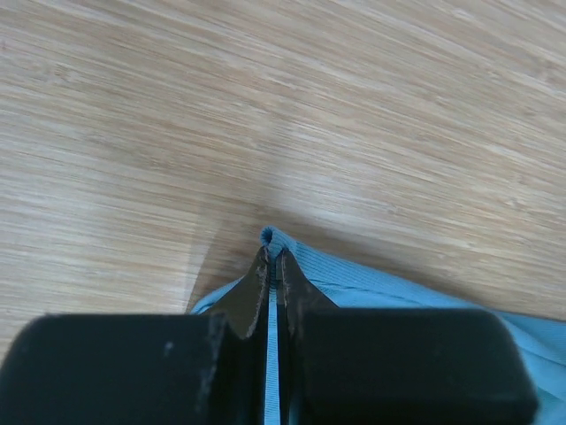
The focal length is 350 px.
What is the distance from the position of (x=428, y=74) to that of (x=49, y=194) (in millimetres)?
207

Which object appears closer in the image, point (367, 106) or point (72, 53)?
point (72, 53)

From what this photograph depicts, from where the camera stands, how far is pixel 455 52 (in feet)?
0.63

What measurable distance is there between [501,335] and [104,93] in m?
0.18

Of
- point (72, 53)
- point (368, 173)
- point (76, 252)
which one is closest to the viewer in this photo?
point (72, 53)

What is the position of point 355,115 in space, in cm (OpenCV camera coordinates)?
(3.9, -5.4, 18.9)

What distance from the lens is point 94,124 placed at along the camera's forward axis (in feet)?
0.53

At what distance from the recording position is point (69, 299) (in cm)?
18.0

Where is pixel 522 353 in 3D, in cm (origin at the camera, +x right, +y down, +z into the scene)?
(2.2, 1.3, 3.2)

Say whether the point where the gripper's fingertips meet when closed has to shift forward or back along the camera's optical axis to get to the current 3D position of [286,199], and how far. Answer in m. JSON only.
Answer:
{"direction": "forward", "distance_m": 0.044}

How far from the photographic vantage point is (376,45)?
0.18 meters

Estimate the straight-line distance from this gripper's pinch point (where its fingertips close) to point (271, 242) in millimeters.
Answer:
34

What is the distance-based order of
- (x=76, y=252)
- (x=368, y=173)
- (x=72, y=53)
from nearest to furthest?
(x=72, y=53), (x=76, y=252), (x=368, y=173)

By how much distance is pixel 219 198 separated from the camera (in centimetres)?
18.4

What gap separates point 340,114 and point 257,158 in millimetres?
51

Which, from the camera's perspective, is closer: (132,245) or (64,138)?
(64,138)

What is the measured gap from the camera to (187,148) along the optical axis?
0.17 m

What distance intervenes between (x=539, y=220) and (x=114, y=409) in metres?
0.29

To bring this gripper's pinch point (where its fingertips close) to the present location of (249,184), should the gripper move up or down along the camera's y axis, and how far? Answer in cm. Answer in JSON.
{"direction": "up", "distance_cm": 3.4}

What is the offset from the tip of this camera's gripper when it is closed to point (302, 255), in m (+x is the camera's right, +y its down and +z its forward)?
(0.014, 0.005, 0.046)

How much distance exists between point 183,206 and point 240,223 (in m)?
0.03

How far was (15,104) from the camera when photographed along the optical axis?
15.2 cm

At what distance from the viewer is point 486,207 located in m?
0.23

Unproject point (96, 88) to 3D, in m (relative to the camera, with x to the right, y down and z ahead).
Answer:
(-0.086, -0.057, 0.158)

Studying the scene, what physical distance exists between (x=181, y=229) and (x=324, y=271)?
83mm

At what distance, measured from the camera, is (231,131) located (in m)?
0.18

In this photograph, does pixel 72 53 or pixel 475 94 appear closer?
pixel 72 53
